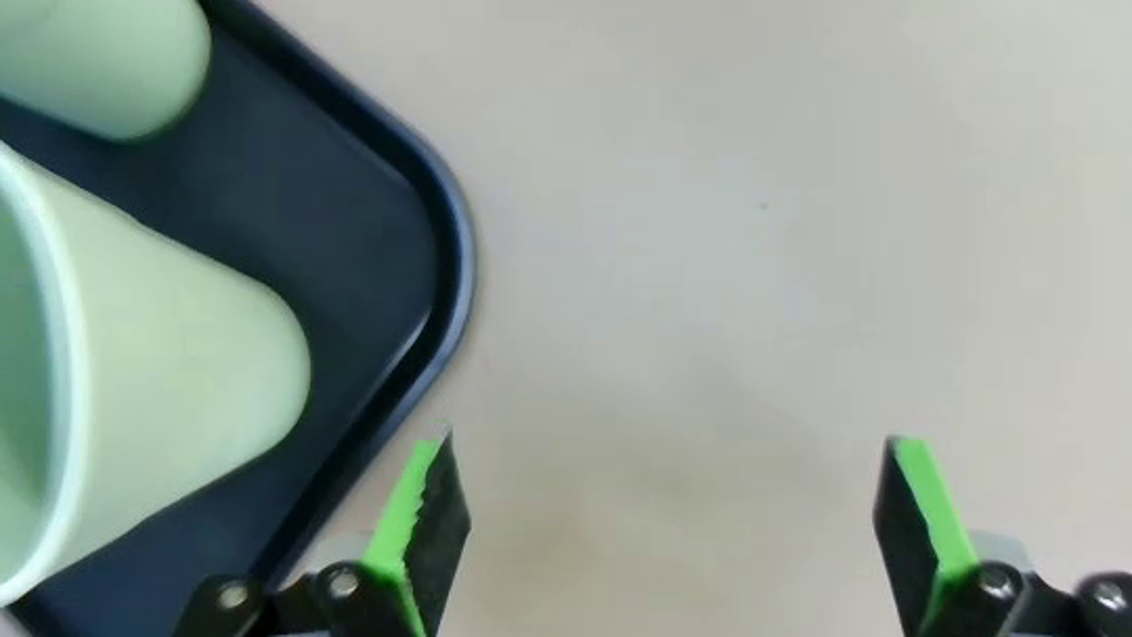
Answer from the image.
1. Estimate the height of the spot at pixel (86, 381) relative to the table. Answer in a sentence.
It's 15.9 cm up.
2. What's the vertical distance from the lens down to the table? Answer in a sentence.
It's 26.6 cm up.
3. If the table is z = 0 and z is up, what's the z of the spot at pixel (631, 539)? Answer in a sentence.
It's 0.0 cm up.
